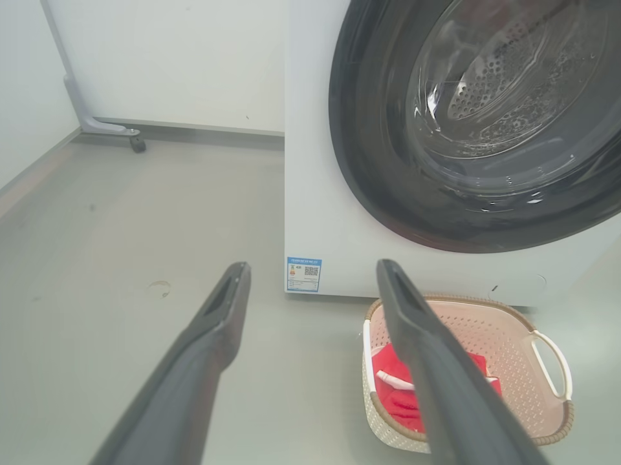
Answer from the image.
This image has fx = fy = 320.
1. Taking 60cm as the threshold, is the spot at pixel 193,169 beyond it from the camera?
Yes.
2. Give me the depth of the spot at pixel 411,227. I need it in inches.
Around 19.6in.
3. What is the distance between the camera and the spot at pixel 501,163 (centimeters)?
Around 47.2cm.
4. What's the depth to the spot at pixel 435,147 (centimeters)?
Around 46.4cm.
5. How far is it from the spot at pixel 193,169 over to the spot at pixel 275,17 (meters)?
Around 0.539m.
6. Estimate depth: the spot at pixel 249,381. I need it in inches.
Around 22.9in.
